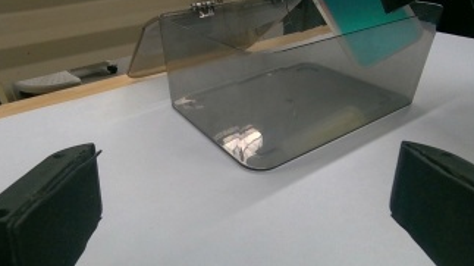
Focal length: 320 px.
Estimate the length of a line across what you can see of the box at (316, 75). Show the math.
Real size ≈ 25.3 cm
Endpoints: (171, 94), (424, 62)
Size in pixels = √((424 - 171)² + (94 - 62)²) = 255 px
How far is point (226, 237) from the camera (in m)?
0.204
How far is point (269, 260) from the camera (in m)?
0.187
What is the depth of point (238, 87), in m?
0.225
